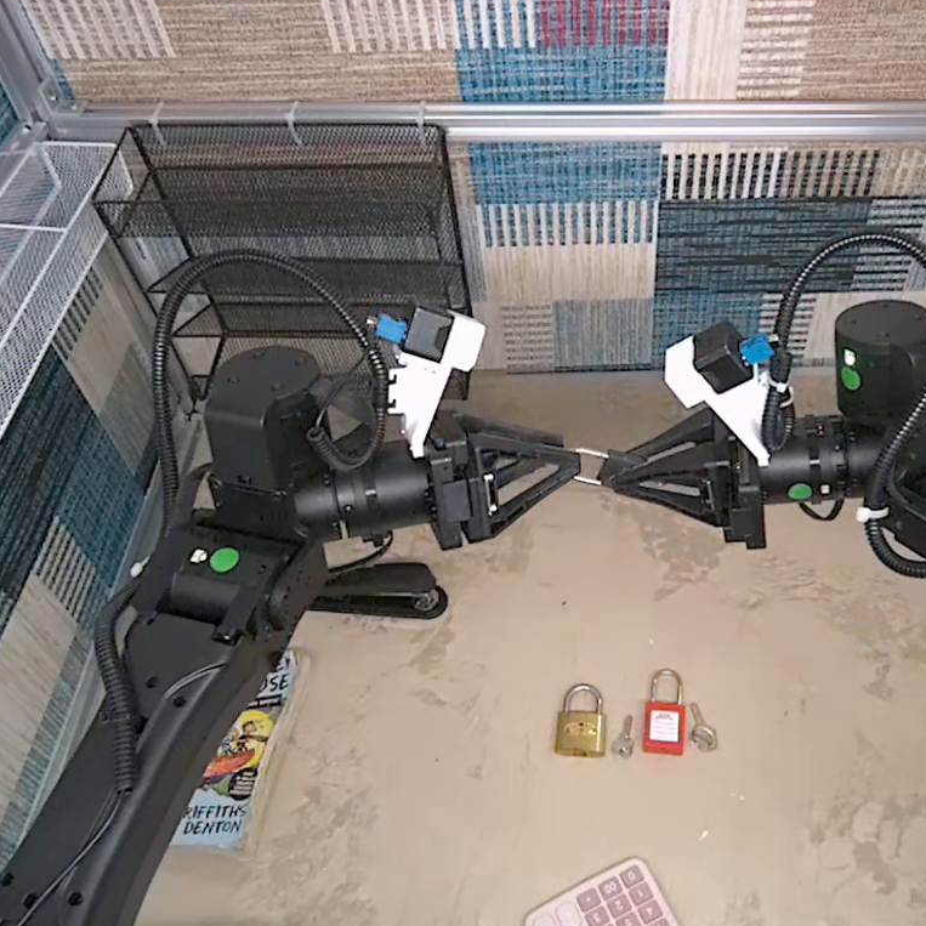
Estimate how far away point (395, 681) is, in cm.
95.9
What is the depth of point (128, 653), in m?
0.472
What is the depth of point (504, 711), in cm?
92.8
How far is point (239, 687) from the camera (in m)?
0.489
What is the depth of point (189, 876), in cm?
82.7
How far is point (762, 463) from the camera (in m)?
0.597
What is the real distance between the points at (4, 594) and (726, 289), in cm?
87.0
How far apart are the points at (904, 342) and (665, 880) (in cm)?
53.7
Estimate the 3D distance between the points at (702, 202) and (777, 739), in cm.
61.3
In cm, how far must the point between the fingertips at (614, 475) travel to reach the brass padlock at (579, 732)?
36.3
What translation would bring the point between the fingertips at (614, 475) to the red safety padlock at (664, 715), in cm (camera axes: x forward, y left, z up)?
26.0, -5.5, -23.9
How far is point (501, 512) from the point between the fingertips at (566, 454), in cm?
6.9
